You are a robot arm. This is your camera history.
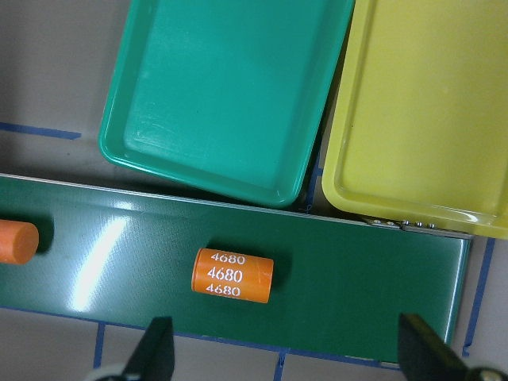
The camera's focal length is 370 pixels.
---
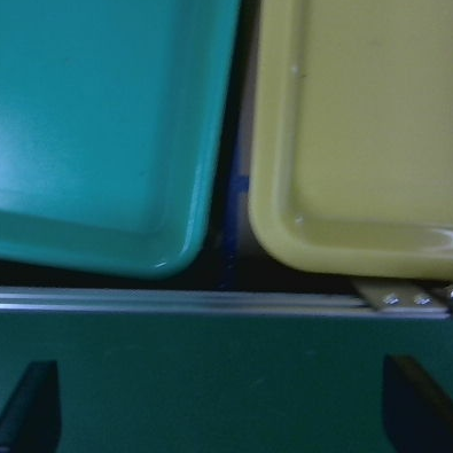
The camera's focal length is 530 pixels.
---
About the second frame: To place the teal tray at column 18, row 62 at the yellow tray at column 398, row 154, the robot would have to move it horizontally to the right in the image.
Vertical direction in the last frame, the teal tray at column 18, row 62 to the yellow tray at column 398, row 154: down.
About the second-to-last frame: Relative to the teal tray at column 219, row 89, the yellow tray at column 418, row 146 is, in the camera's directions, 24.7 centimeters to the right, 7.1 centimeters down and 0.2 centimeters back.
